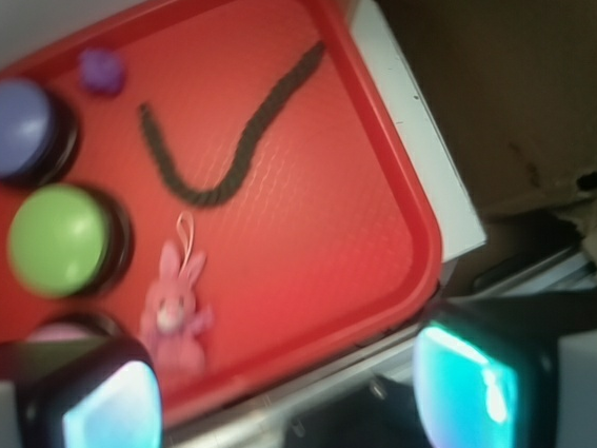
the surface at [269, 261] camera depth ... 0.278 m.
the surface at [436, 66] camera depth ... 0.296 m.
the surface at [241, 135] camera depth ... 0.288 m.
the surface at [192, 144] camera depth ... 0.287 m.
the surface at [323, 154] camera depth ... 0.288 m.
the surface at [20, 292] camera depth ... 0.273 m.
